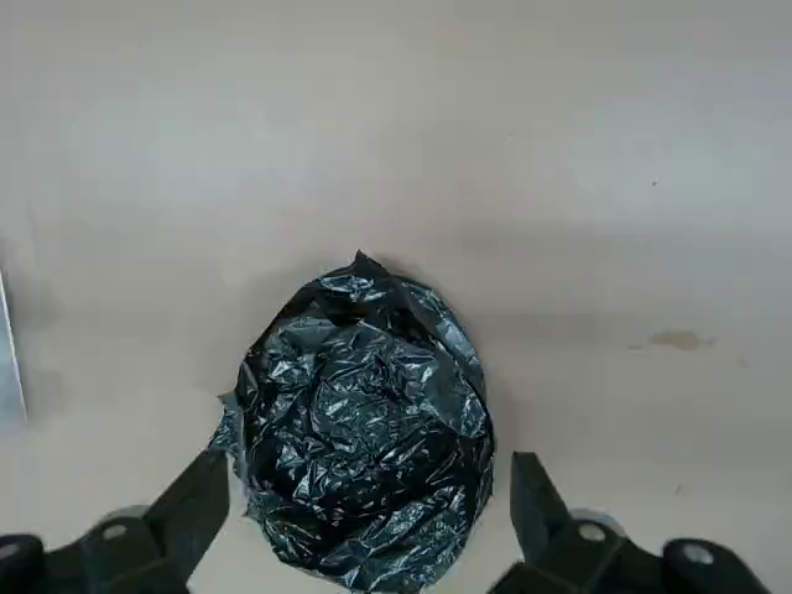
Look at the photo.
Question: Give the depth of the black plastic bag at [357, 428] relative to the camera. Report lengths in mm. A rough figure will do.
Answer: 587 mm from the camera.

